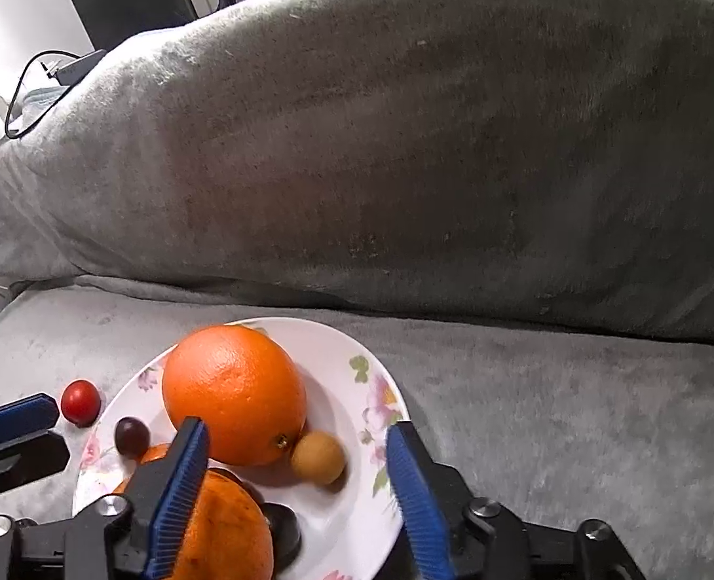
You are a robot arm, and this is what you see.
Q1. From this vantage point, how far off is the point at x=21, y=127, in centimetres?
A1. Approx. 25.2 centimetres

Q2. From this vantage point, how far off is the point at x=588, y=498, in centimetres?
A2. Approx. 14.0 centimetres

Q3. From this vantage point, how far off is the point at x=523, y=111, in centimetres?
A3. Approx. 15.1 centimetres

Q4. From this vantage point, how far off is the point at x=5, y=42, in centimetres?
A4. Approx. 34.5 centimetres

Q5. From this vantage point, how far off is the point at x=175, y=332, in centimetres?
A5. Approx. 28.5 centimetres

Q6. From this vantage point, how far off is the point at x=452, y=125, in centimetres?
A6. Approx. 16.6 centimetres

